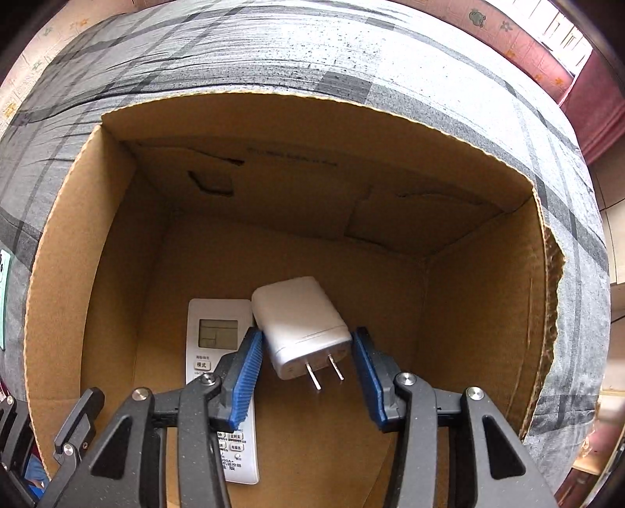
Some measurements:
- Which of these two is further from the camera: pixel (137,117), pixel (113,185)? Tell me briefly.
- It's pixel (113,185).
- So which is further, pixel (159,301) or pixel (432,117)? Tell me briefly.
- Pixel (432,117) is the farther one.
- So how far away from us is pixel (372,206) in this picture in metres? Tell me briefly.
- 0.120 m.
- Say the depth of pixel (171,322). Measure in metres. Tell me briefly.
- Maybe 0.155 m.
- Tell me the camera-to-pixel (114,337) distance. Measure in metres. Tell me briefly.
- The camera is 0.120 m from pixel (114,337).
